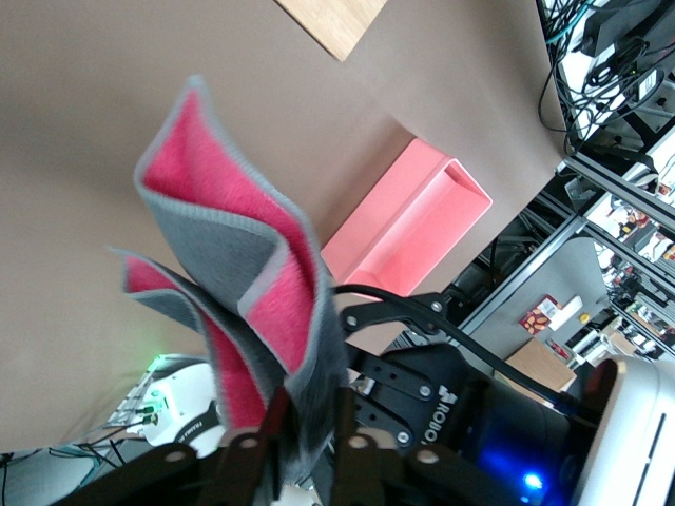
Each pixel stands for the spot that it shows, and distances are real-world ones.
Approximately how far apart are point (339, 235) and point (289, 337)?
2.300ft

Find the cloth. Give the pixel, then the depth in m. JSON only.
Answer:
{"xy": [244, 254], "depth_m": 0.164}

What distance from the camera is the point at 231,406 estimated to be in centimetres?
18.3

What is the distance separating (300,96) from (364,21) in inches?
5.36

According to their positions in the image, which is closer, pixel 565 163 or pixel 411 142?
pixel 411 142

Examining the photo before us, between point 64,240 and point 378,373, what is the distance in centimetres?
50.1

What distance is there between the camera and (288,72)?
1.857ft

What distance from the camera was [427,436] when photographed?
228mm

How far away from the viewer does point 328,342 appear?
0.16m

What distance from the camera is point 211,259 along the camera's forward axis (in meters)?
0.17

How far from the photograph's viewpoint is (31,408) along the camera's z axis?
2.325ft

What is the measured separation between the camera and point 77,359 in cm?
69.4

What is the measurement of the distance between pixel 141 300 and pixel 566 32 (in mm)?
979

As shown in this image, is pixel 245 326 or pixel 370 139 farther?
pixel 370 139

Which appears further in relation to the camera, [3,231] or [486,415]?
[3,231]

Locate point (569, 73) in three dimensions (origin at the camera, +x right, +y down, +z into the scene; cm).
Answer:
(53.4, -43.1, 94.8)

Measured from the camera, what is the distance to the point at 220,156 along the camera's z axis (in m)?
0.16

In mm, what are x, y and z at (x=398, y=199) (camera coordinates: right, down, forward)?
(111, -112, 794)
